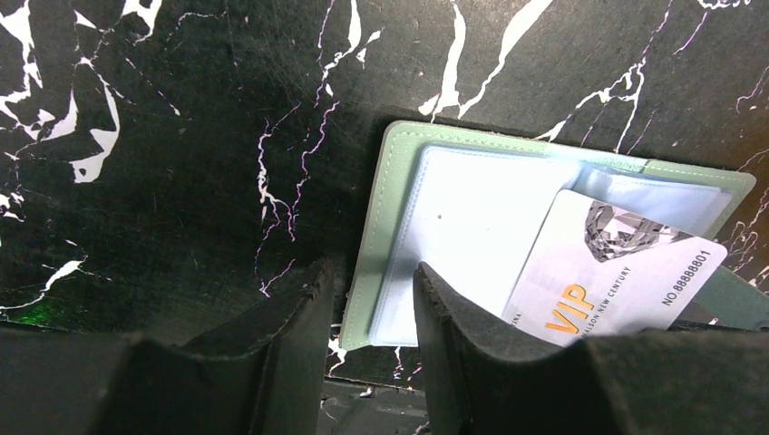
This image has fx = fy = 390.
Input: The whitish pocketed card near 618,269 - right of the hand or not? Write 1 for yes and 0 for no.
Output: 1
